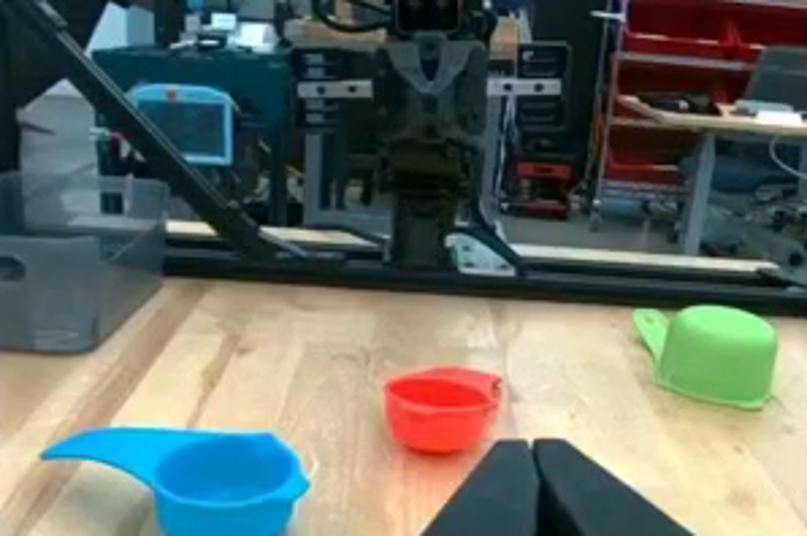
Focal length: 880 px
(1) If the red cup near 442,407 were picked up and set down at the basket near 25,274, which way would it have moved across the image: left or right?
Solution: left
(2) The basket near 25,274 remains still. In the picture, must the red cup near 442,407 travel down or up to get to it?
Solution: up
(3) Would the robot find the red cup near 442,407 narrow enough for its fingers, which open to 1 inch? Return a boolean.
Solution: false
